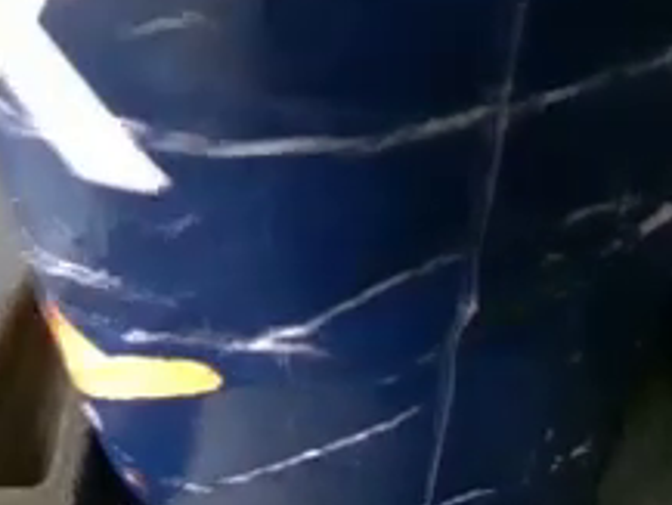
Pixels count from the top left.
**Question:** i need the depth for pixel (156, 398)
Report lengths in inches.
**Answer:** approximately 3 inches

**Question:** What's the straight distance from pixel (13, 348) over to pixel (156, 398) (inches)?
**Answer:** approximately 1 inch

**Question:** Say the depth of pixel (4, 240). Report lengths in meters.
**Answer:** approximately 0.20 meters

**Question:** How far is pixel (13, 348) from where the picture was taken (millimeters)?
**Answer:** approximately 97 millimeters

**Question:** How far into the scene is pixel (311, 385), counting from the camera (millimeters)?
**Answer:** approximately 68 millimeters

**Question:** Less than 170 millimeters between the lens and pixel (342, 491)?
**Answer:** yes

